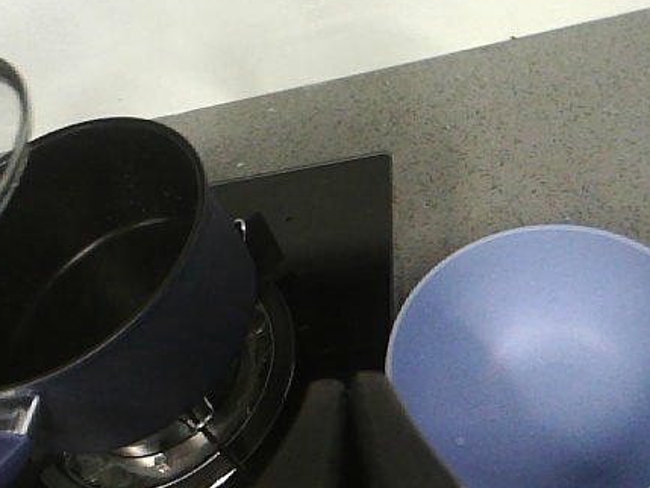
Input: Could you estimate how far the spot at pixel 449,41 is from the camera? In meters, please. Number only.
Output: 0.596
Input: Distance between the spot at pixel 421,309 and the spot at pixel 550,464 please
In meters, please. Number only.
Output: 0.100
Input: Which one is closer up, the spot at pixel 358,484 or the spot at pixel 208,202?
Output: spot at pixel 358,484
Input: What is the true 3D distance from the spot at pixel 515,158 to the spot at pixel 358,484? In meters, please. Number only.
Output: 0.446
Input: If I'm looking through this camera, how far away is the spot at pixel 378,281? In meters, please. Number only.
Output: 0.480
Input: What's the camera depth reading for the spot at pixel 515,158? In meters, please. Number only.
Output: 0.511
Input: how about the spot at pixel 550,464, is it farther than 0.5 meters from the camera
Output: No
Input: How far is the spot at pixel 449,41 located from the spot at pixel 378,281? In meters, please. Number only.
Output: 0.231
